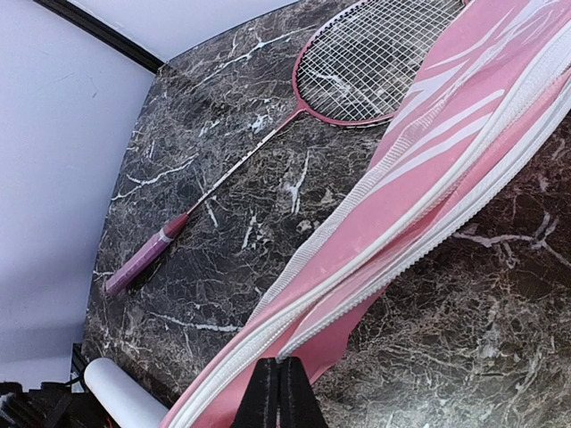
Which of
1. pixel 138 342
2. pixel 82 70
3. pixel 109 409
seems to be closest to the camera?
pixel 109 409

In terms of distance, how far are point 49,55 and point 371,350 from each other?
31.10 inches

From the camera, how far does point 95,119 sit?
23.68 inches

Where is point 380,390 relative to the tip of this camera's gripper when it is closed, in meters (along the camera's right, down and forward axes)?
(0.084, 0.091, 0.118)

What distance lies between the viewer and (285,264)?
0.300 metres

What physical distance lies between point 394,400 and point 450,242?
13.5 centimetres

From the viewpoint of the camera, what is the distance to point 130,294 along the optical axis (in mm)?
453

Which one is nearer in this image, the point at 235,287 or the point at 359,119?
the point at 359,119

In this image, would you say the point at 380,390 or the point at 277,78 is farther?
the point at 277,78

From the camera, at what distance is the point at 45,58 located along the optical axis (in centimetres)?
47.8

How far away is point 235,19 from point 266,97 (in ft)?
0.887

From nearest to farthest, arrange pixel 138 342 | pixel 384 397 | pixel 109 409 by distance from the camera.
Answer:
1. pixel 384 397
2. pixel 109 409
3. pixel 138 342

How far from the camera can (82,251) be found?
587mm

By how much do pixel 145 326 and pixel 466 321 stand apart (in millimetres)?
411

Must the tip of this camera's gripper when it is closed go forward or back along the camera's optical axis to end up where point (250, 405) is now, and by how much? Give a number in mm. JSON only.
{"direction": "back", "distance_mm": 28}

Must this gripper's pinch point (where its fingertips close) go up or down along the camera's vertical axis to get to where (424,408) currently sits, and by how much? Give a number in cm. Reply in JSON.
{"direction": "down", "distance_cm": 10.0}

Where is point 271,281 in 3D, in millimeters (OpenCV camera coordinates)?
(-6, 67, 304)

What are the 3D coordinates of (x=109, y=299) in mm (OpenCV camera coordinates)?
(-312, 157, 495)

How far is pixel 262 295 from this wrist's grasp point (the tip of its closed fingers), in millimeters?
215

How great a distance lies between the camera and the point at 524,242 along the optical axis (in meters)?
0.179

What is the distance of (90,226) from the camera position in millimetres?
603

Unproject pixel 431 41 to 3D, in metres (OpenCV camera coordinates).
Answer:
(0.167, -0.187, 0.266)

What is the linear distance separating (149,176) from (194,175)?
13.7 cm

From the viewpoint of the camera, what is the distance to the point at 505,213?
194 millimetres

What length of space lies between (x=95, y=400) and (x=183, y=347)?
0.248m

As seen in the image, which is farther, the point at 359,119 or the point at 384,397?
the point at 359,119

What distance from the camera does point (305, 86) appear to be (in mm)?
352
